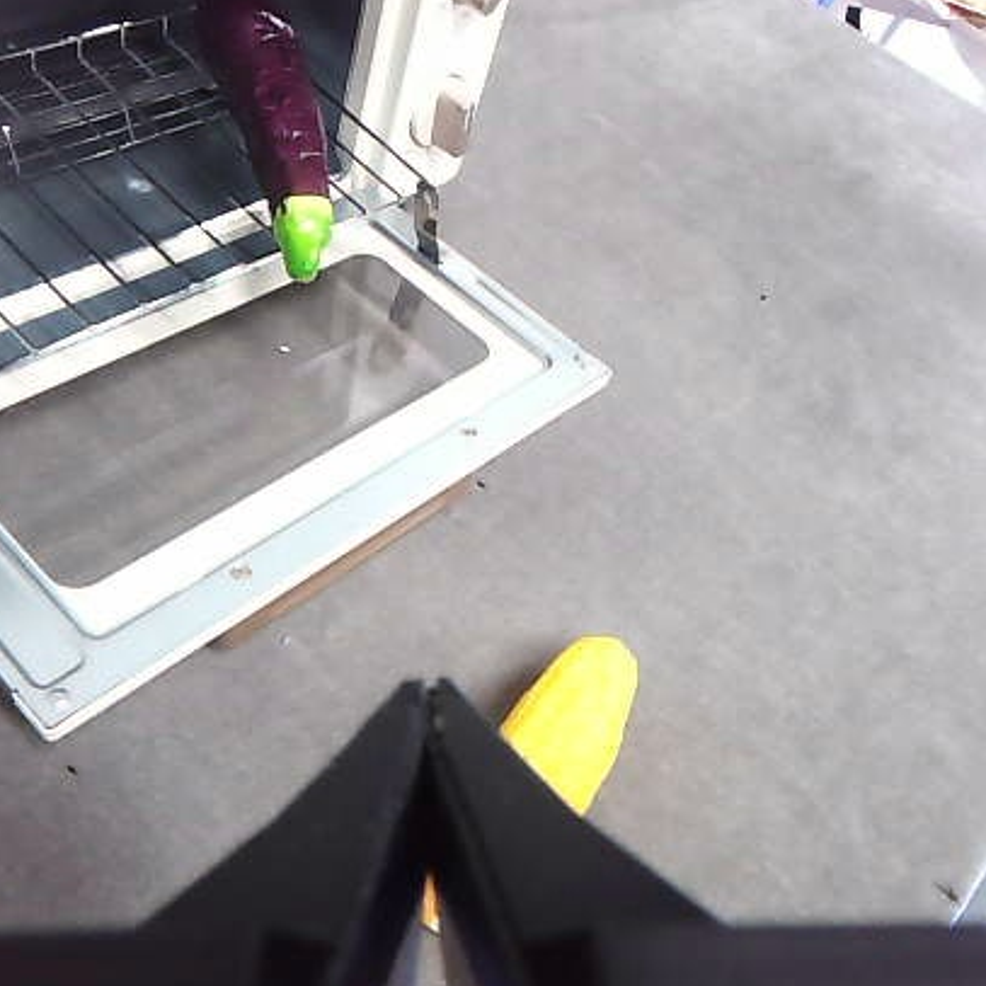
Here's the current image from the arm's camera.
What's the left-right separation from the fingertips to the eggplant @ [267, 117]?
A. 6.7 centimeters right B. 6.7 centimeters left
B
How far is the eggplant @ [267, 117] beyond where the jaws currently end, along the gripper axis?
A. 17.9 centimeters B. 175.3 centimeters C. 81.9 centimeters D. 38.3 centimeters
D
